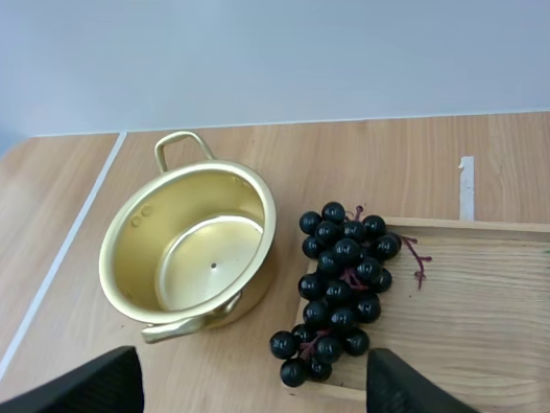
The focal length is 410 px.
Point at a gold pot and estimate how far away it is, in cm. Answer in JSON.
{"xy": [186, 261], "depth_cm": 41.9}
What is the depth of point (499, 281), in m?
0.32
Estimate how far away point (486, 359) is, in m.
0.30
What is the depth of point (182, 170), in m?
0.39
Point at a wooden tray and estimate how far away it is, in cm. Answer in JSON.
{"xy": [482, 331], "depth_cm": 30.7}
